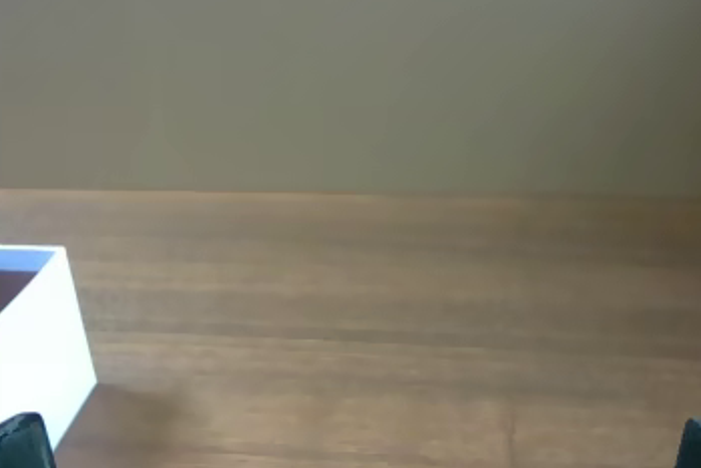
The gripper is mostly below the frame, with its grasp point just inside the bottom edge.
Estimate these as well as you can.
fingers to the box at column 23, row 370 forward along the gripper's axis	17.5 centimeters
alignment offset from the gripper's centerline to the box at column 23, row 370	17.2 centimeters left, then 12.7 centimeters down
